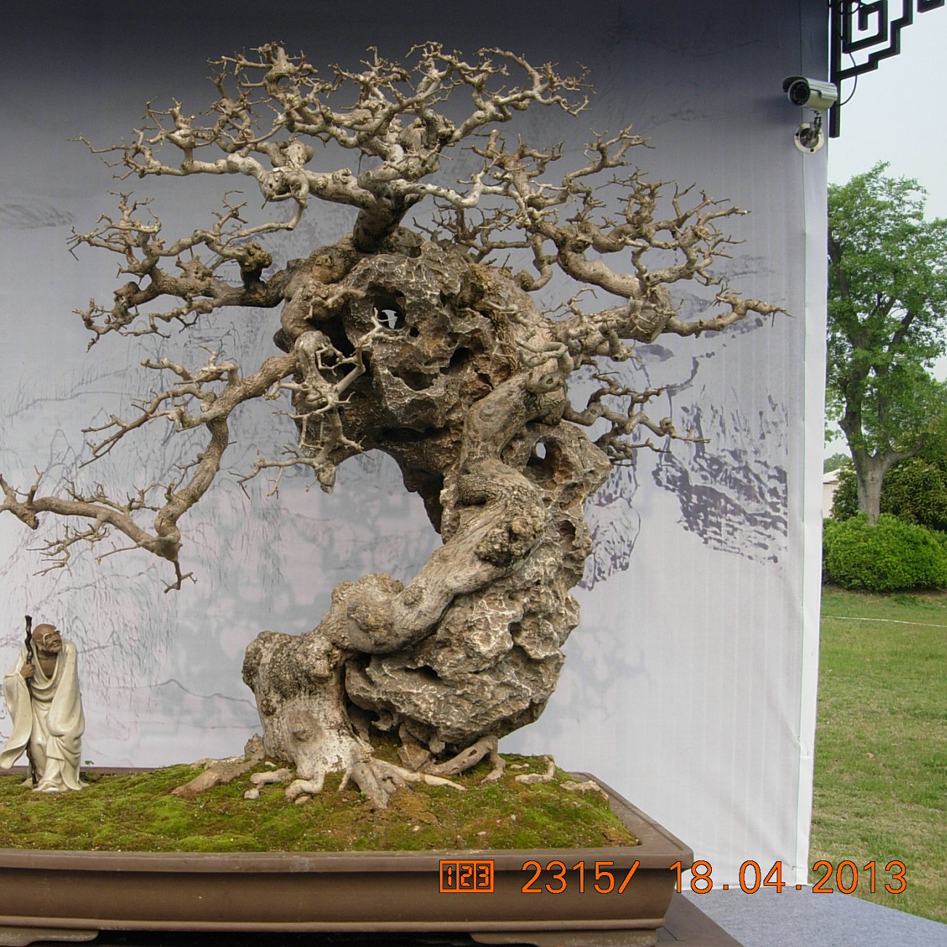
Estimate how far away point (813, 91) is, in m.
3.465
